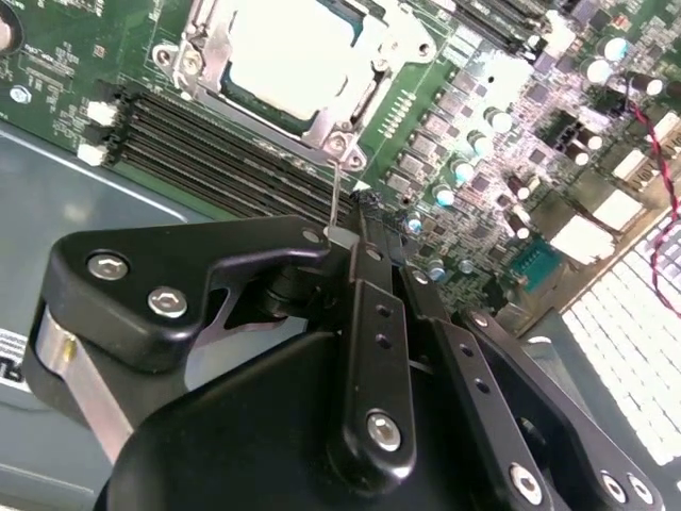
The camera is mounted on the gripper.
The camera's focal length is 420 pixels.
**What distance is the thin locking lever at (335,188) from the camera at? Tell me briefly.**
The thin locking lever at (335,188) sits about 19.9 cm away.

**For this image, determine the depth of the green board at (63,52). Tell me briefly.**
Roughly 17.8 cm.

**How much distance separates the camera from the spot at pixel (18,187)? Tell me briefly.**
17.4 cm.

**Between the green board at (63,52) and the cpu cover at (209,48), what's the distance? Tell me briefly.**
Just about 6.5 cm.

**Measure how far the spot at pixel (131,307) and the thin locking lever at (335,188) are from each other. Tell me briefly.**
The distance is about 14.2 cm.

